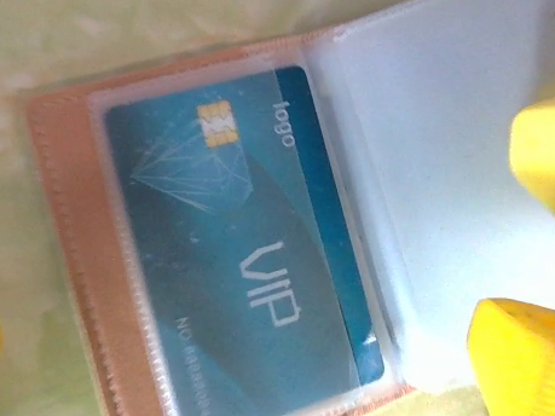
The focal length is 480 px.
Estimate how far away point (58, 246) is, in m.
0.121
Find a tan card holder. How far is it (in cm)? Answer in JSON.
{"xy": [68, 249], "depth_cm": 11.8}
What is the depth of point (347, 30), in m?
0.136
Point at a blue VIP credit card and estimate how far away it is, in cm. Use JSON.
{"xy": [253, 252], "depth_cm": 12.1}
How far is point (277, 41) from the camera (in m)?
0.134
